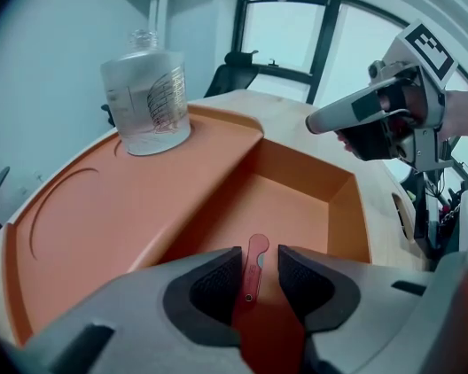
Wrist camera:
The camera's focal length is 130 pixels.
Depth reading at point (334, 114) in m? A rough figure will do. Format: JSON

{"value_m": 0.10}

what's the gap in depth from point (171, 160) to point (330, 215)
Report lengths in m. A rough figure will do. Format: JSON

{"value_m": 0.04}

Is point (168, 113) less than 0.043 metres from the camera? Format: JSON

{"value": false}

Estimate the camera's range to point (338, 196). Report lengths in m. A rough figure will do. Format: JSON

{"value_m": 0.13}

the depth at point (348, 100) in m? A rough figure will do. Format: JSON

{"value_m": 0.08}

Point (216, 220) is how far from the camera in m? A rough figure will do. Format: JSON

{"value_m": 0.13}

How much is the distance from point (216, 220) to point (334, 114) in m? A rough figure will do. Format: JSON

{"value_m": 0.16}

